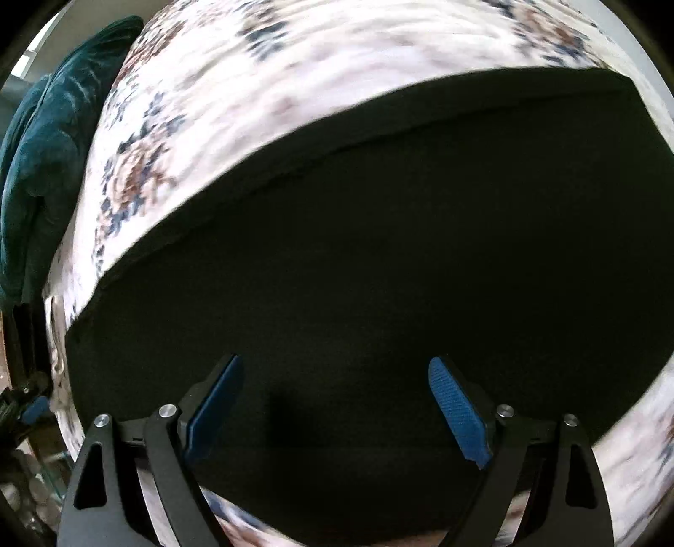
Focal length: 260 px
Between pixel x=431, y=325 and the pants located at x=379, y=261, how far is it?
0.047 m
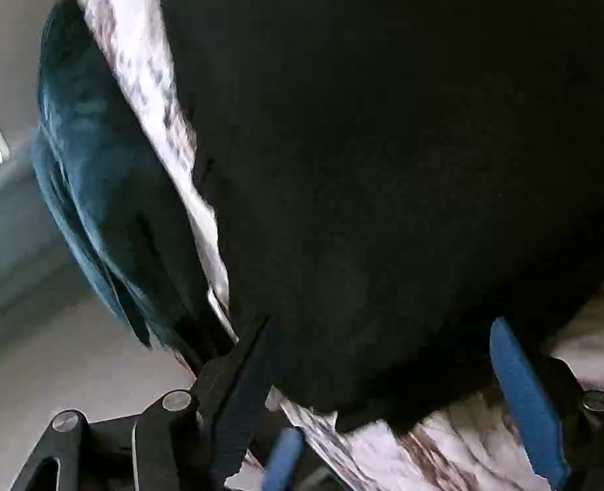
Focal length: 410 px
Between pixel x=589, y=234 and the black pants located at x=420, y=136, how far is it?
0.069 m
